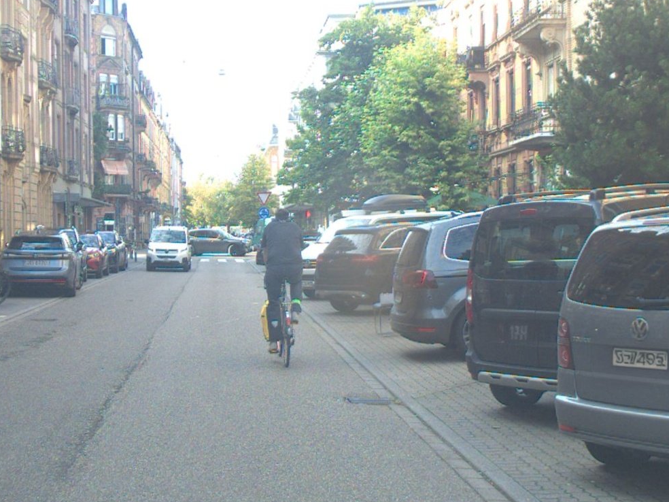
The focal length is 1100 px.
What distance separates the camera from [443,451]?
8.11 meters

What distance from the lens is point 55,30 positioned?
51.5 metres

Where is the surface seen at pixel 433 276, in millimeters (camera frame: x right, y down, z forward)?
(1168, 292, 13242)

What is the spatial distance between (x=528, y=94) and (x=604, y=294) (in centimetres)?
3809

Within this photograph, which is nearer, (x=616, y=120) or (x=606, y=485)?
(x=606, y=485)

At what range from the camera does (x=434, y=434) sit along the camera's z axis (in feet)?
29.0

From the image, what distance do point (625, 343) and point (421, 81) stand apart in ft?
123

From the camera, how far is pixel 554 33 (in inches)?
1500

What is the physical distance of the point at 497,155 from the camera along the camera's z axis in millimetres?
47901

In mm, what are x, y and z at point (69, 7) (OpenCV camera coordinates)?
(-14392, -12599, 58378)

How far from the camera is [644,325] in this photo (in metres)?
6.47

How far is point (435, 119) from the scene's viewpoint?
43.7 meters

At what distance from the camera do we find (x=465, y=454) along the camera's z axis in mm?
8071

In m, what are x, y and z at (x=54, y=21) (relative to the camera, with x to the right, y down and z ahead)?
(-13.30, -10.42, 51.26)

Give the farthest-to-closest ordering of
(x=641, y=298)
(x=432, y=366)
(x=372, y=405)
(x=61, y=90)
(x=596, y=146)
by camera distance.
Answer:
(x=61, y=90)
(x=596, y=146)
(x=432, y=366)
(x=372, y=405)
(x=641, y=298)

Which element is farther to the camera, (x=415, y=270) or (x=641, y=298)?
(x=415, y=270)

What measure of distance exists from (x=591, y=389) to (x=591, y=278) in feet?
2.13

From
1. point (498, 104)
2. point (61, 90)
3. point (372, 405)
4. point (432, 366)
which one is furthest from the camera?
point (61, 90)

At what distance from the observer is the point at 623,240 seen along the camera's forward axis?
691 cm

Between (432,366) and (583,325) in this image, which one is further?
(432,366)

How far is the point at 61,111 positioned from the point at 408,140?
20.1 meters

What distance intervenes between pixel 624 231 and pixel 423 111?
37686mm

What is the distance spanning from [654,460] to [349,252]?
13.4 metres
